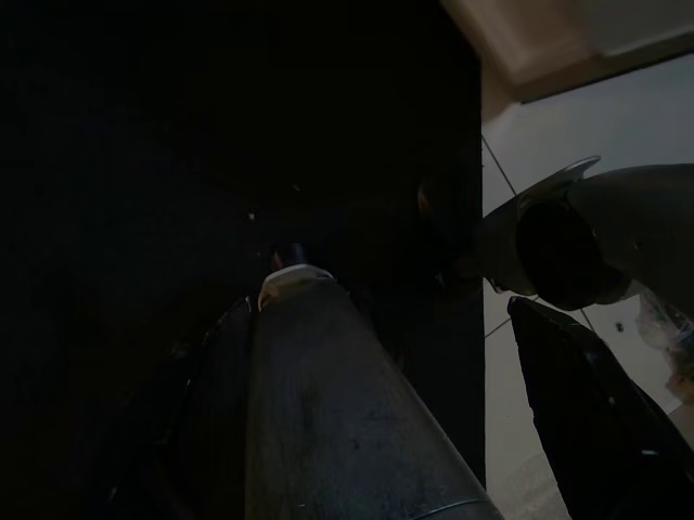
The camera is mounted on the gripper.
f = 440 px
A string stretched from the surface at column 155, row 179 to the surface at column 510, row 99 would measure 21.1 inches.
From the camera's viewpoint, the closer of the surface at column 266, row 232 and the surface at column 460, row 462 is the surface at column 460, row 462.
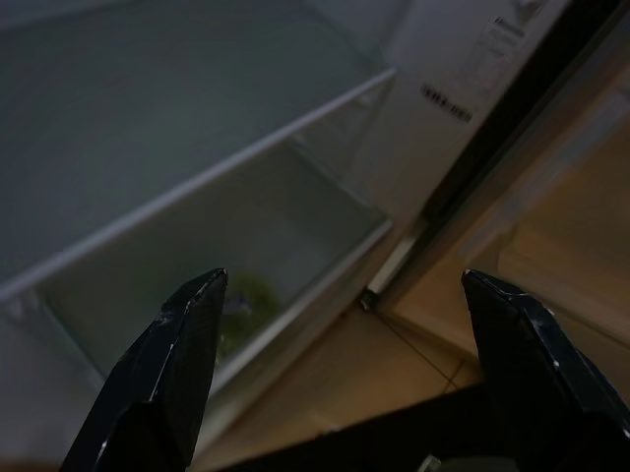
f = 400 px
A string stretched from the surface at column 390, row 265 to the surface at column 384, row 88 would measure 14.4 inches.
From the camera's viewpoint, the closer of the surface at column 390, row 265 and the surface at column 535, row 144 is the surface at column 535, row 144.
